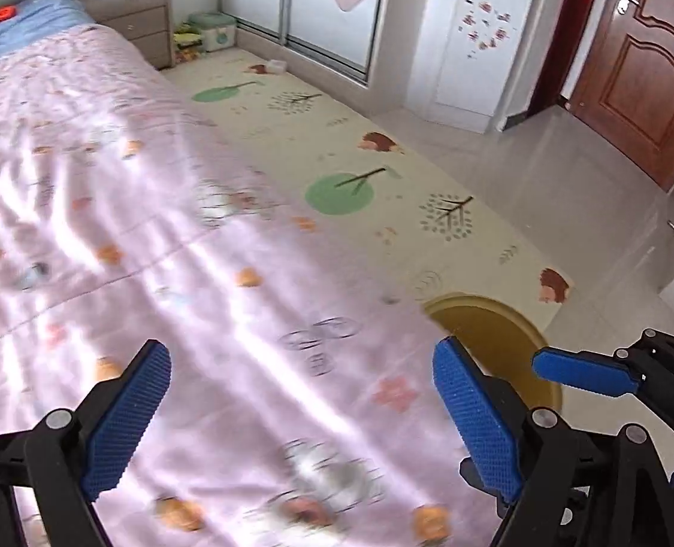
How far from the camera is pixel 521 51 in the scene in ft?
3.773

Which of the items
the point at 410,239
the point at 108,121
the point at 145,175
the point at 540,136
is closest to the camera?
the point at 145,175

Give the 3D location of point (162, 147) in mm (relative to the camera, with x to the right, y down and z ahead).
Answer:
(-141, -102, 263)

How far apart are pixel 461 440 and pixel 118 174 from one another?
0.284 metres

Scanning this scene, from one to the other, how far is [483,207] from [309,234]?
3.377 feet

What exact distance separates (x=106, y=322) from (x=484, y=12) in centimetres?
144.4

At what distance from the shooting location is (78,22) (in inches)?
21.38

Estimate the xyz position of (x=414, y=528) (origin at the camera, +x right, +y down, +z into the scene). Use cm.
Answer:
(3.5, 10.7, 12.6)

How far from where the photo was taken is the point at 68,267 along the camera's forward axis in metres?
0.183

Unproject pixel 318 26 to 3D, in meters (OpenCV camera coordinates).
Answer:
(-0.057, -1.040, 1.308)

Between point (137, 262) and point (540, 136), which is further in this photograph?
point (540, 136)

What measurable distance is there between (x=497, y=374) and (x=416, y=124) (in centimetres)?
110.5

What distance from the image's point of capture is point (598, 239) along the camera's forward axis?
1.170 m

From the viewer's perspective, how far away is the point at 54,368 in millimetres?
143

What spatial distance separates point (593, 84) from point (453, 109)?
1308 millimetres

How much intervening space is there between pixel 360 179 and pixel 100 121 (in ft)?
2.893

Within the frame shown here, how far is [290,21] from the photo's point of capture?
139.6 cm

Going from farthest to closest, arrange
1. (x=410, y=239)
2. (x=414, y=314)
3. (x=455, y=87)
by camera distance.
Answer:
(x=455, y=87)
(x=410, y=239)
(x=414, y=314)

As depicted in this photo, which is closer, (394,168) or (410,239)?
(410,239)

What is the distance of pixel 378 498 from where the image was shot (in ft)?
0.437

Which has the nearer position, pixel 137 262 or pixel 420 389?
pixel 420 389

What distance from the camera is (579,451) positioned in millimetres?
65

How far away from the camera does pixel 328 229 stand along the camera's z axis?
25.6 cm
